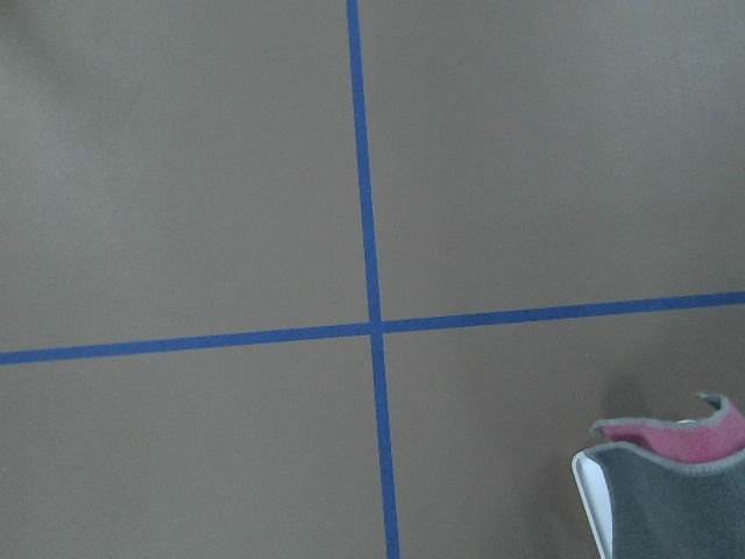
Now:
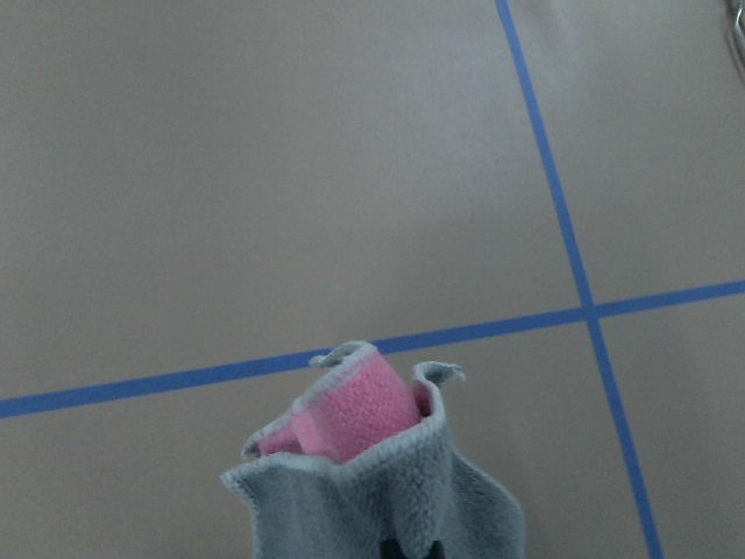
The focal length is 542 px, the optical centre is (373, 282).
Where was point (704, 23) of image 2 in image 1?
out of view
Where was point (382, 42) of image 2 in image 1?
out of view
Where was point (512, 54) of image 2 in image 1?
out of view
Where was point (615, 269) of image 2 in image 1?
out of view
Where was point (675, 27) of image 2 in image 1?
out of view
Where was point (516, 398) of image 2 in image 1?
out of view
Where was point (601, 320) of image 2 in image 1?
out of view
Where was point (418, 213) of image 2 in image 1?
out of view
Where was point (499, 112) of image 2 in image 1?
out of view
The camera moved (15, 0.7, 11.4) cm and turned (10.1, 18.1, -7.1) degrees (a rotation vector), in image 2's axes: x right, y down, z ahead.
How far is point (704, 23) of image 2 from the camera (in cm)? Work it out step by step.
Match in image 1: out of view, so can't triangulate
Depth ≈ 50.2 cm
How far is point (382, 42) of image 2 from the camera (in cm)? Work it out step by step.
Match in image 1: out of view, so can't triangulate
Depth ≈ 42.1 cm
